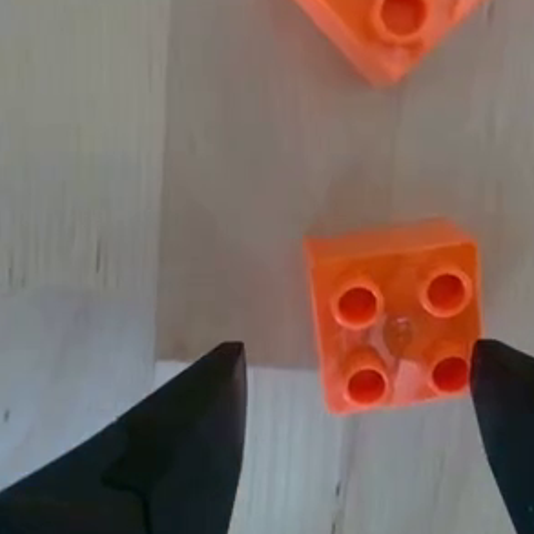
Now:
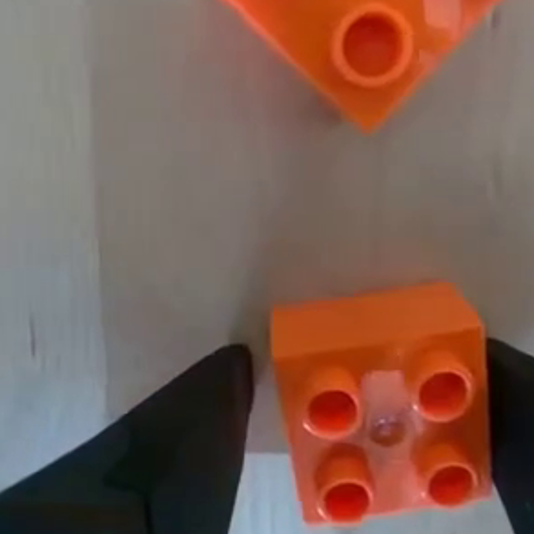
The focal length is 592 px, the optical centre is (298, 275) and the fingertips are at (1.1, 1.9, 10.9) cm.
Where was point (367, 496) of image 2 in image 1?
[383, 382]
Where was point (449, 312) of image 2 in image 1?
[450, 231]
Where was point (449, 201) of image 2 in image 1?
[452, 153]
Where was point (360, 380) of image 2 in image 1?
[379, 283]
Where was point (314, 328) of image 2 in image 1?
[343, 242]
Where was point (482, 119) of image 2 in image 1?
[479, 87]
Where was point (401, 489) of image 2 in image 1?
[410, 378]
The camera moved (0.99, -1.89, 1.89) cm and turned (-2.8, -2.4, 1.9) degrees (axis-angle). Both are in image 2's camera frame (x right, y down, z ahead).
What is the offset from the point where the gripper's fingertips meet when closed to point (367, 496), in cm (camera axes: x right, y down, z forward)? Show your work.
Match in image 1: (383, 382)
Lens distortion: small
With the camera's turn undone = (383, 382) rotated by (2.8, 2.4, -1.9) degrees = (411, 350)
Disparity in y = 350 − 496 = -146 px
Pixels from centre = 350 − 275 = 75 px
Depth = (focal length × move down − pixels from centre × move ahead) / disparity = (592 × (-1.89) − 75 × 1.89) / (-146) = (-1118.88 − 141.75) / (-146) = -1260.63 / (-146) = 8.6 cm
Right of the camera = (x − centre x) × depth / focal length = (367 − 298) × 8.6 / 592 = 1.0 cm
Down from the camera = (y − centre y) × depth / focal length = (496 − 275) × 8.6 / 592 = 3.2 cm
Offset = (right, down, depth) − fingertips = (1.0, 3.2, 8.6) − (1.1, 1.9, 10.9) = (-0.1, 1.3, -2.3) cm
Is that point where the fingertips would close? maybe
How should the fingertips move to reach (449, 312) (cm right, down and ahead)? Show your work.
Match in image 1: (450, 231)
Lens distortion: small
With the camera's turn undone = (450, 231) rotated by (2.8, 2.4, -1.9) degrees = (476, 196)
Disparity in y = 196 − 312 = -116 px
Pixels from centre = 196 − 275 = -79 px
Depth = (focal length × move down − pixels from centre × move ahead) / disparity = (592 × (-1.89) − (-79) × 1.89) / (-116) = (-1118.88 − (-149.31)) / (-116) = -969.57 / (-116) = 8.4 cm
Right of the camera = (x − centre x) × depth / focal length = (449 − 298) × 8.4 / 592 = 2.1 cm
Down from the camera = (y − centre y) × depth / focal length = (312 − 275) × 8.4 / 592 = 0.5 cm
Offset = (right, down, depth) − fingertips = (2.1, 0.5, 8.4) − (1.1, 1.9, 10.9) = (1.0, -1.4, -2.5) cm
Is that point where the fingertips would close? no
